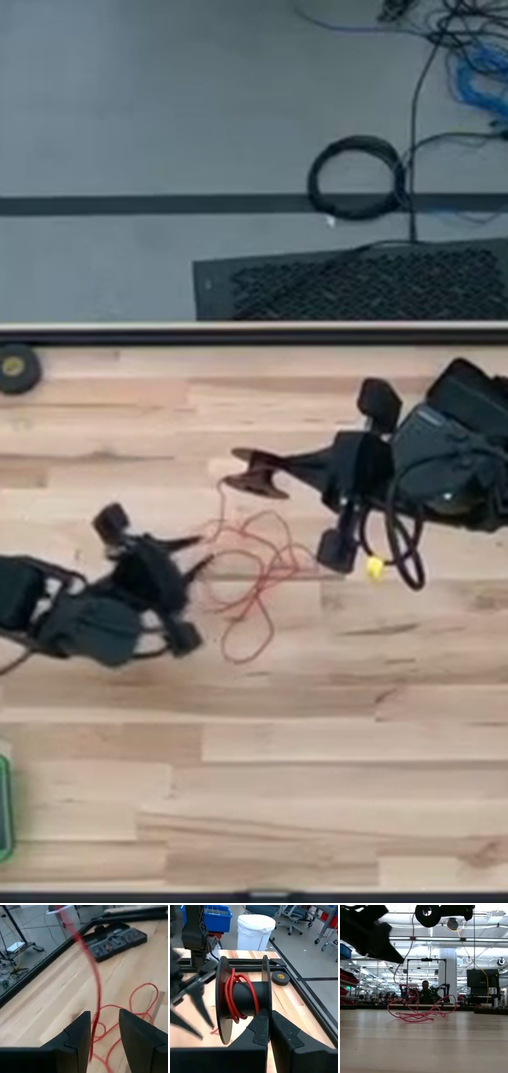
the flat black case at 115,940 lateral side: right
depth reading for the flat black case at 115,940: 44 cm
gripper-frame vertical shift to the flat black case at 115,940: 4 cm up
